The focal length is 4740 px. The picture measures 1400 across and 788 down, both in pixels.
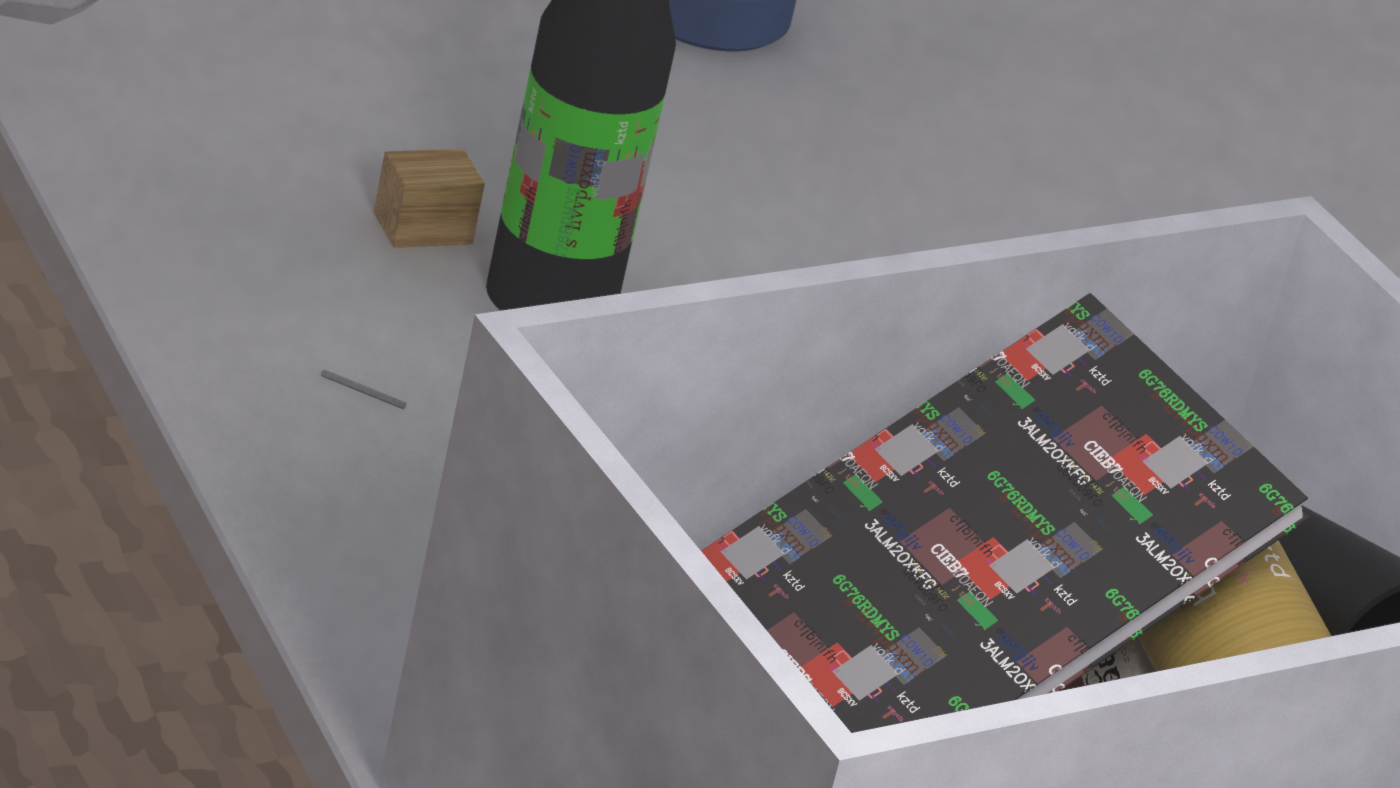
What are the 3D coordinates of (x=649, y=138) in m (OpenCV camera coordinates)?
(-0.022, -0.112, 2.067)

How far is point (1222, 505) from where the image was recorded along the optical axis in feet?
5.444

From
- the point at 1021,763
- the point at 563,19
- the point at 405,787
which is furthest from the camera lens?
the point at 563,19

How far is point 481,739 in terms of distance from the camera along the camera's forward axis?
5.700ft

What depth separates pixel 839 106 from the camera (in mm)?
2323

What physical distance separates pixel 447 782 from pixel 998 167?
0.642 meters

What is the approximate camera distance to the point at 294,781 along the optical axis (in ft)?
9.165

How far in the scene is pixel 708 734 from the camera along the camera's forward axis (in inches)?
62.73

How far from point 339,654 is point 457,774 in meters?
0.140

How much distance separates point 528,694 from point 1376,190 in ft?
2.618

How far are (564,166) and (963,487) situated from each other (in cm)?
42.7

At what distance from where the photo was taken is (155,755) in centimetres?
278.8

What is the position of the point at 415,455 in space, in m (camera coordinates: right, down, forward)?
(-0.120, 0.026, 2.005)

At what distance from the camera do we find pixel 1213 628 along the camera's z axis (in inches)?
66.28

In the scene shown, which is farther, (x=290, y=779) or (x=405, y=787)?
(x=290, y=779)

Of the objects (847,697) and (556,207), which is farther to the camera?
(556,207)

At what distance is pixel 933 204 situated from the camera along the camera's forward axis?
7.424 feet
